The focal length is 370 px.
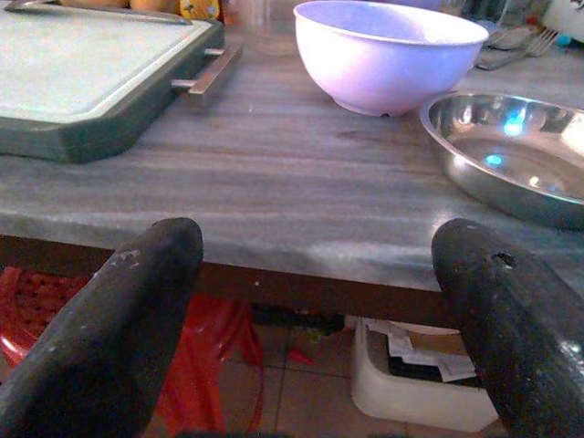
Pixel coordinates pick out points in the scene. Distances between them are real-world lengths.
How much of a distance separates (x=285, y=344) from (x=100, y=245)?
2.573 feet

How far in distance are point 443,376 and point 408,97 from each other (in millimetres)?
586

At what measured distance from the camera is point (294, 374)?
2.810 ft

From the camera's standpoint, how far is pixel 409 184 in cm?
21.6

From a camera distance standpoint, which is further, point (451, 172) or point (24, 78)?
point (24, 78)

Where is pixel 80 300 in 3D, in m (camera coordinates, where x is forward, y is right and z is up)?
(0.063, -0.037, -0.014)

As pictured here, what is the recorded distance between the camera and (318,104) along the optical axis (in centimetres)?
29.7

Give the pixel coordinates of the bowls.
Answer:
(393,54)

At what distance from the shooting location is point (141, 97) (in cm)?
23.0

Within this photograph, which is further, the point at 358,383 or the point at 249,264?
the point at 358,383

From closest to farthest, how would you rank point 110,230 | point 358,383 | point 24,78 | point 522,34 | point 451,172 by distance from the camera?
point 110,230 < point 451,172 < point 24,78 < point 522,34 < point 358,383

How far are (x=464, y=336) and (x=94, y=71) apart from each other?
290 mm

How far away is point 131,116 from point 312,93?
15.4 centimetres

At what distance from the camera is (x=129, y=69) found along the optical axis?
272 mm

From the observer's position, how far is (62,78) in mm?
248

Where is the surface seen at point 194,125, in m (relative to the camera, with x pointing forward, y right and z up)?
(0.252, -0.069, 0.065)

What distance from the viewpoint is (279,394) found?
82.5cm

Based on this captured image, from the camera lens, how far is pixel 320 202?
19.7 cm
